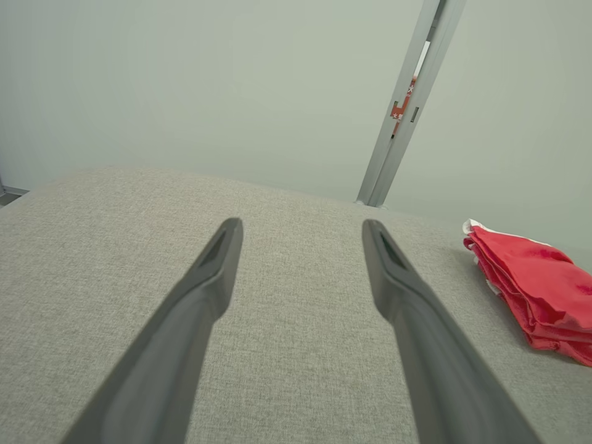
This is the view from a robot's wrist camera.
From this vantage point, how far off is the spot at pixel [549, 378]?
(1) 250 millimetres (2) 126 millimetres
1

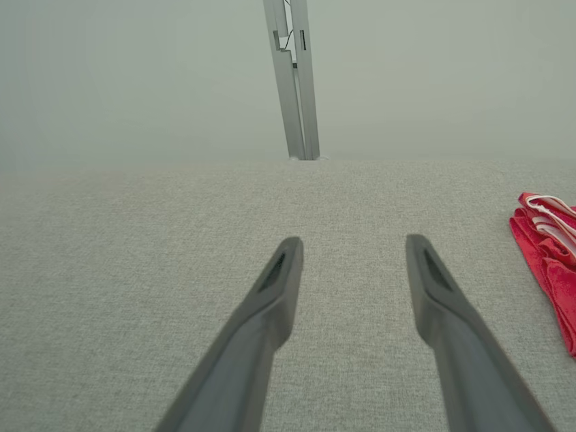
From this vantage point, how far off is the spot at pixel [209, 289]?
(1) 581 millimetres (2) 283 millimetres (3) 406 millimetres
2

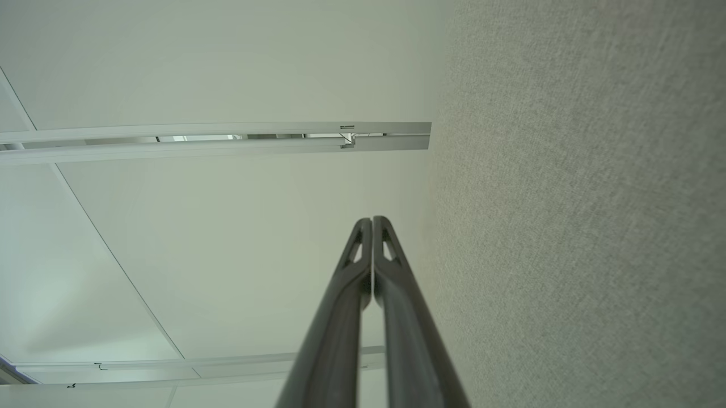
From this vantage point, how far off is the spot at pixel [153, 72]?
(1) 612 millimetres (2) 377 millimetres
1

